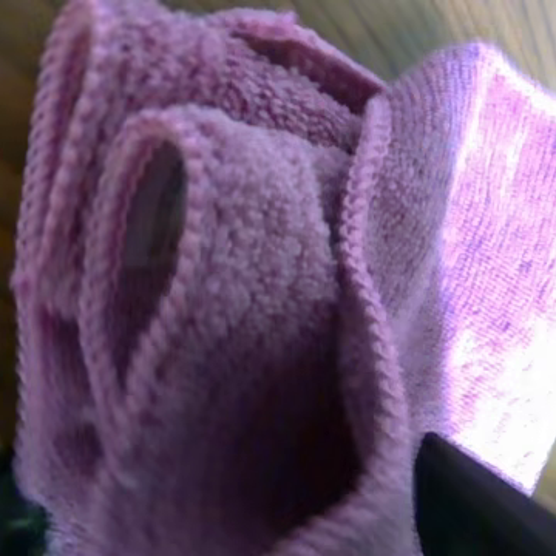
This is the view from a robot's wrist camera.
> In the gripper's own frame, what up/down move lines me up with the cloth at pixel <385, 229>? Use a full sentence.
The gripper's vertical error to the cloth at pixel <385, 229>, expressed in its own frame, is 4.1 cm up.
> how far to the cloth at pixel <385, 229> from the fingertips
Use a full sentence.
The gap between the jaw tips and the cloth at pixel <385, 229> is about 5.2 cm.
